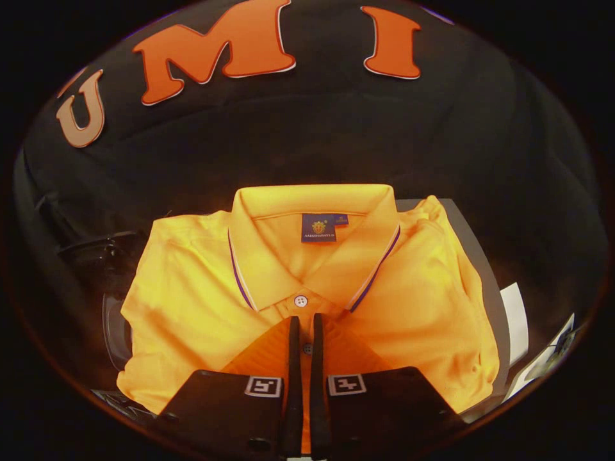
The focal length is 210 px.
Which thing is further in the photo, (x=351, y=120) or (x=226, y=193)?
(x=226, y=193)

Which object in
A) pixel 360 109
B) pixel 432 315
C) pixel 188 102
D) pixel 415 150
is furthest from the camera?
pixel 415 150

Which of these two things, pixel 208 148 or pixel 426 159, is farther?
pixel 426 159

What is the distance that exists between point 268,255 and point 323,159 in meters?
0.456

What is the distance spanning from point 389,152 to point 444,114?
9.51 inches

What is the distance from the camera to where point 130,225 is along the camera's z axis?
0.621 m

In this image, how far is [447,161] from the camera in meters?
0.573

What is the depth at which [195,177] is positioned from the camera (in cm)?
52.3

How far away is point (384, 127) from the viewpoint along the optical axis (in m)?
0.478

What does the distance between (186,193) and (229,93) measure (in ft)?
1.205

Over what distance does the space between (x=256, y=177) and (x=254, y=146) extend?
11.1 cm

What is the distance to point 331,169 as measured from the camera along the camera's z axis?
0.584 meters

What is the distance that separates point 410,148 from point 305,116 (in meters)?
0.333

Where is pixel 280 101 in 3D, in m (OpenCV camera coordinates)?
(-0.061, -0.341, 0.393)

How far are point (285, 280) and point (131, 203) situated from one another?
72.1 cm

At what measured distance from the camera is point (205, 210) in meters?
0.634

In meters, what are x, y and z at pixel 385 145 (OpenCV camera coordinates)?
(0.222, -0.281, 0.528)

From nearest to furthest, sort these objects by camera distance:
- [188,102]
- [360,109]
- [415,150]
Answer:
1. [188,102]
2. [360,109]
3. [415,150]

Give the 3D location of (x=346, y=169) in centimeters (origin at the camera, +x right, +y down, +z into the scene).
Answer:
(11.6, -20.8, 58.9)

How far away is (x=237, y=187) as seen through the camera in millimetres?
589

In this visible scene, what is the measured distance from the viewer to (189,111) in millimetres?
357

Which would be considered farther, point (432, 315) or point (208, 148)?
point (208, 148)

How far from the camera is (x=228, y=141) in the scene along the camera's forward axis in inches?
18.02
